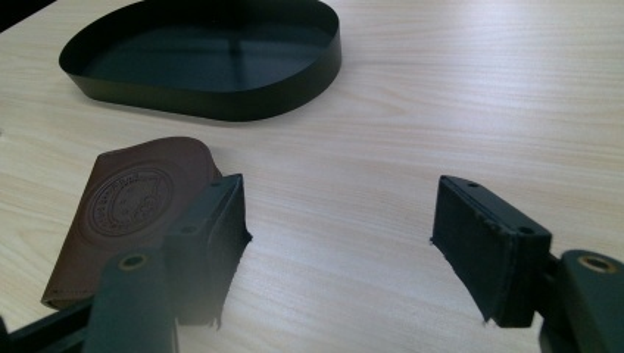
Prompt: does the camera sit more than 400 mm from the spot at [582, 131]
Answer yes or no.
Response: No.

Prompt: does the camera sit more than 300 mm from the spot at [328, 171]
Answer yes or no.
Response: No.

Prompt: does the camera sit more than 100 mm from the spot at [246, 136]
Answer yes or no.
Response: Yes.

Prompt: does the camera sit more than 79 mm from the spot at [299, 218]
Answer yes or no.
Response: Yes.

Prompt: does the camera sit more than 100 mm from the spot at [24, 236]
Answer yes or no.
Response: Yes.

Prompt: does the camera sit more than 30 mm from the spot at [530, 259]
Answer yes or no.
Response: Yes.

